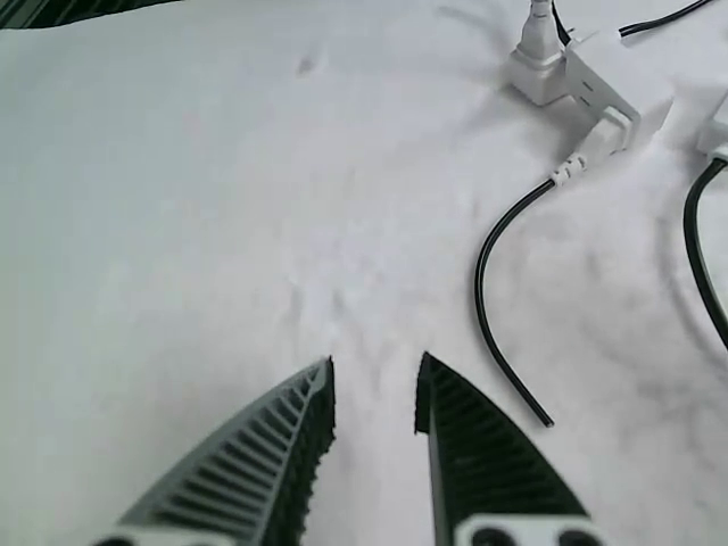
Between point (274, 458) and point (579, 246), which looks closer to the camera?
point (274, 458)

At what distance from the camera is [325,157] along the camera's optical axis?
289 millimetres

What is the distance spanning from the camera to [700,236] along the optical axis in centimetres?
21.0

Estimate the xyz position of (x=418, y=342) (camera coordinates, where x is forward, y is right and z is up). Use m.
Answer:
(0.214, 0.022, -0.029)

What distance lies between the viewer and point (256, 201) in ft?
0.929

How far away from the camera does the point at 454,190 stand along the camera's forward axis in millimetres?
254

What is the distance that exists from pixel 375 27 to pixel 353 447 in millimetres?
277

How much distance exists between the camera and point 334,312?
0.231m

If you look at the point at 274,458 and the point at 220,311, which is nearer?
the point at 274,458

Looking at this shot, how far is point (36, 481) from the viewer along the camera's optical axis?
22.1 cm

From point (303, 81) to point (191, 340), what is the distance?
186mm

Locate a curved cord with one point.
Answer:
[479, 283]

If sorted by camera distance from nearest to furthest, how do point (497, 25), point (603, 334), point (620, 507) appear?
point (620, 507) → point (603, 334) → point (497, 25)

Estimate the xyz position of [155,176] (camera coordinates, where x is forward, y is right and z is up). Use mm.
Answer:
(317, -129, 59)

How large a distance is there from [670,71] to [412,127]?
0.438ft

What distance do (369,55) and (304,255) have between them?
157mm

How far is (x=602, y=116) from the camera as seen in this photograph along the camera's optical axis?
22.7 cm

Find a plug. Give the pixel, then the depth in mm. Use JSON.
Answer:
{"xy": [597, 134], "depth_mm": 225}

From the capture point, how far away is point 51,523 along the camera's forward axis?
20.9 cm
